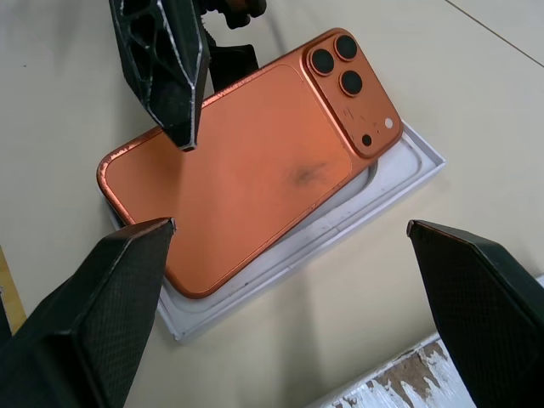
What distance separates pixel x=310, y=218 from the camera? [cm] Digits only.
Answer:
18.3
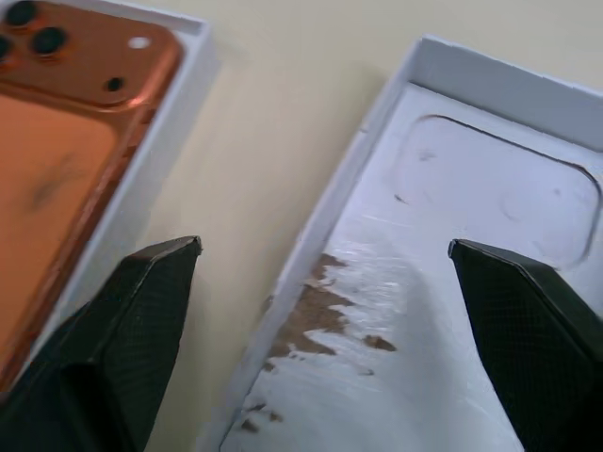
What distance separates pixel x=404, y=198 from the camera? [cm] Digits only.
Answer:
13.3
